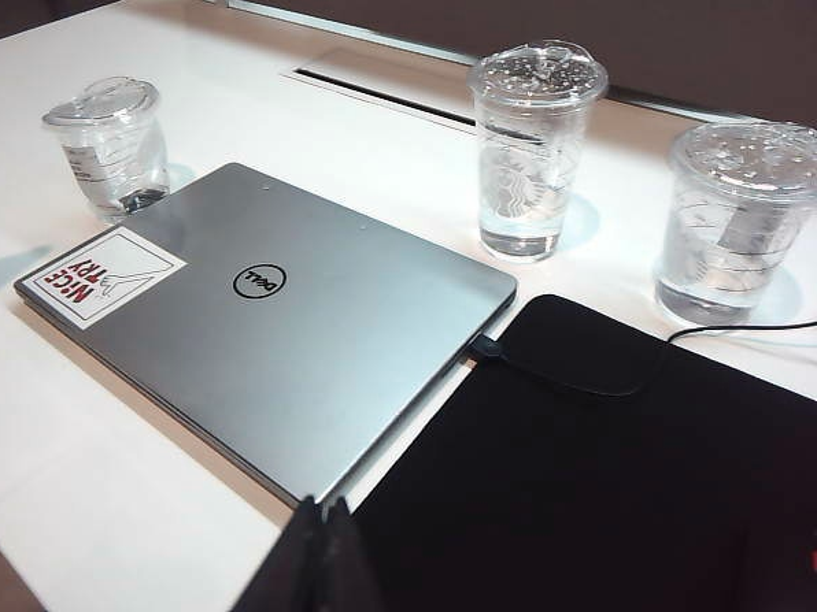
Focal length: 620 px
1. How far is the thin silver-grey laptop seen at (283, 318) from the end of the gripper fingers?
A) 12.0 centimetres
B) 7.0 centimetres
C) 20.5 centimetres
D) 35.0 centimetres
D) 35.0 centimetres
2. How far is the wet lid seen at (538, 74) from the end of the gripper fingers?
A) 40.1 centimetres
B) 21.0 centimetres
A) 40.1 centimetres
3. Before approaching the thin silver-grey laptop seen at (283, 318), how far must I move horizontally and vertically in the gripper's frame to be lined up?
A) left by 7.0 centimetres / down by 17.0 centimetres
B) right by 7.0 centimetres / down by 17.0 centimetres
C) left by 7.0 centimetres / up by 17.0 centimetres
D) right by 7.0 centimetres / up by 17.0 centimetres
A) left by 7.0 centimetres / down by 17.0 centimetres
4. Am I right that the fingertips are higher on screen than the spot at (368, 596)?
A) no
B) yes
B) yes
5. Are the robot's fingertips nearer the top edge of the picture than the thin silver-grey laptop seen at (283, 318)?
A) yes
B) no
B) no
